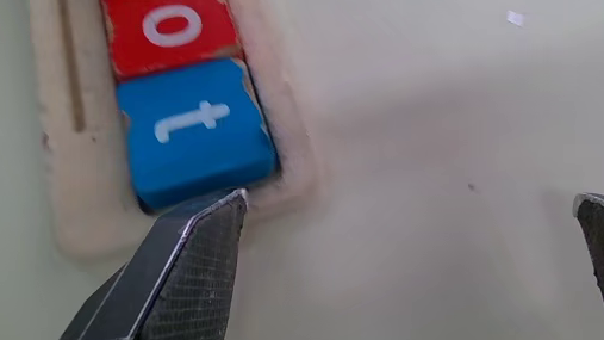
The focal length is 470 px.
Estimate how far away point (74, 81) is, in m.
0.112
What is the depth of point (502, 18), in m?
0.136
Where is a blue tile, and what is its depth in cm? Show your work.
Pixel: (198, 137)
Edges: (129, 148), (260, 112)
Apparent size = √((260 - 129)² + (148 - 112)²) = 136 px
True size ≈ 3.0 cm
Depth = focal length · true size / apparent size = 470 · 3.0 / 136 = 10.4 cm
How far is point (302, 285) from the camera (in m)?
0.098
